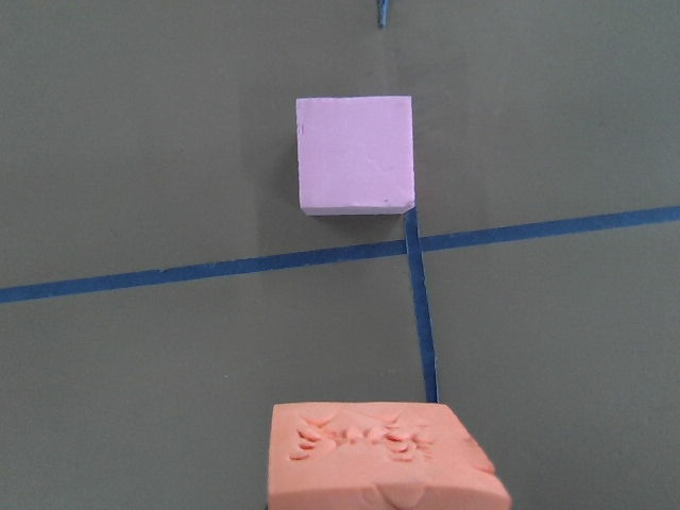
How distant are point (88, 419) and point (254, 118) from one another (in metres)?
0.228

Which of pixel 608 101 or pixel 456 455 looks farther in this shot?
pixel 608 101

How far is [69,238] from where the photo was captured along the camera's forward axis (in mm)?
326

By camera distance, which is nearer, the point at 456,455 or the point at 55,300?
the point at 456,455

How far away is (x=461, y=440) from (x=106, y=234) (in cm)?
26.7

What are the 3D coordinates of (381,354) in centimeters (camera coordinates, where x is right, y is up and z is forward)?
(2.8, -6.5, 32.8)

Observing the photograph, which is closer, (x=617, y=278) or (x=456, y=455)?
(x=456, y=455)

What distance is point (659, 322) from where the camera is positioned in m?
0.328

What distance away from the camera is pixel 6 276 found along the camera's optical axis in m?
0.326

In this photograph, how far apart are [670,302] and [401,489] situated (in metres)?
0.285

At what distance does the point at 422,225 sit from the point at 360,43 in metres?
0.127

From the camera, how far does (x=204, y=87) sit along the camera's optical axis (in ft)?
1.063

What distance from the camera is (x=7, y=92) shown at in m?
0.323

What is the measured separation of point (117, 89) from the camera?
32.4 centimetres

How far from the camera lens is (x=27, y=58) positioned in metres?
0.323

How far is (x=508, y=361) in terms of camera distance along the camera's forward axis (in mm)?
328

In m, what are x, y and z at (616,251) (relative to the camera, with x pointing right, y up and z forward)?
(0.184, 0.004, 0.327)

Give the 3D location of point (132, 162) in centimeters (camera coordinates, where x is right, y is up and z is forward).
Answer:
(-13.7, 6.3, 32.5)

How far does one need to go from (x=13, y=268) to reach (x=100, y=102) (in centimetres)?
12.4

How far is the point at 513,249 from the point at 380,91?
0.136m

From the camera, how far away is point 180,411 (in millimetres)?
328
